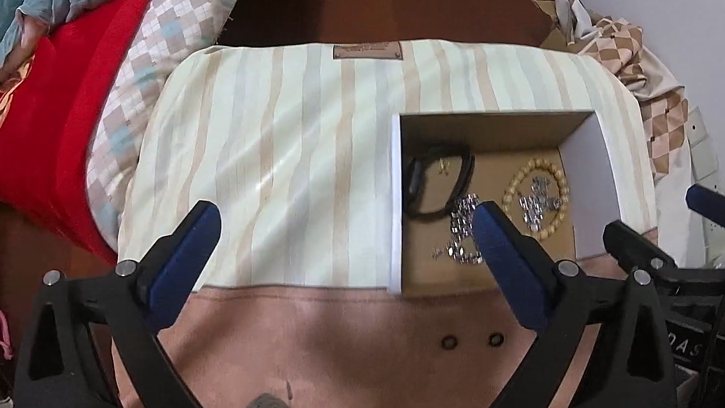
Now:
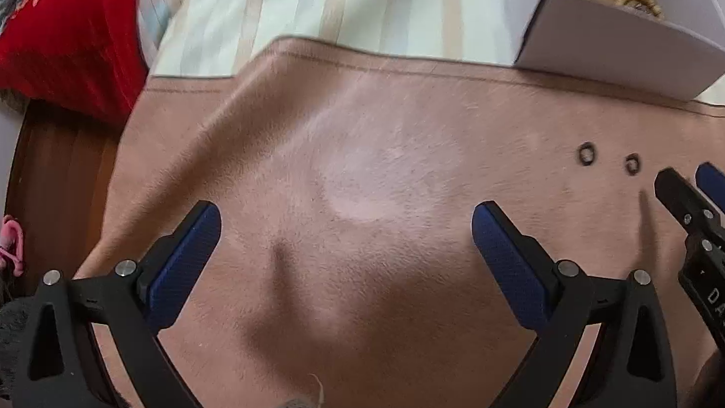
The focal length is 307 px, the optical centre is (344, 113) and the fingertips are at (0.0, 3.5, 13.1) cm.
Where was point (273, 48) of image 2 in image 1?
[206, 294]
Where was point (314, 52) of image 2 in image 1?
[235, 294]
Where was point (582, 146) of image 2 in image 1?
[444, 338]
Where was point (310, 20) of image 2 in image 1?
[227, 271]
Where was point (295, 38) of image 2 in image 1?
[218, 288]
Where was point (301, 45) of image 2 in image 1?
[225, 292]
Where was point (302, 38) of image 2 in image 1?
[223, 288]
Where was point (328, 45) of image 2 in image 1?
[243, 288]
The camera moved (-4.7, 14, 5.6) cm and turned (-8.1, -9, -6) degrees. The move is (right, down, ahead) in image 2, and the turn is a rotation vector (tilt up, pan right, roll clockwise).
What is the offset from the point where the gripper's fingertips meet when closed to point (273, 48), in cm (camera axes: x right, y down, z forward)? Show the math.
Match in image 1: (206, 294)
Lens distortion: too large to triangulate
Depth ≈ 17.1 cm
Right of the camera ≈ -4.1 cm
Down from the camera ≈ -3.7 cm
Offset = (right, down, depth) − fingertips = (-4.1, -3.7, 17.1) − (0.0, 3.5, 13.1) = (-4.1, -7.2, 4.0) cm
Between the fingers? no
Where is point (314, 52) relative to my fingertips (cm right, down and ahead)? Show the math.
Match in image 1: (235, 294)
Lens distortion: too large to triangulate
Depth ≈ 17.5 cm
Right of the camera = (x − centre x) × depth / focal length = (314 − 344) × 17.5 / 307 = -1.7 cm
Down from the camera = (y − centre y) × depth / focal length = (52 − 113) × 17.5 / 307 = -3.5 cm
Offset = (right, down, depth) − fingertips = (-1.7, -3.5, 17.5) − (0.0, 3.5, 13.1) = (-1.7, -7.0, 4.4) cm
Between the fingers? no
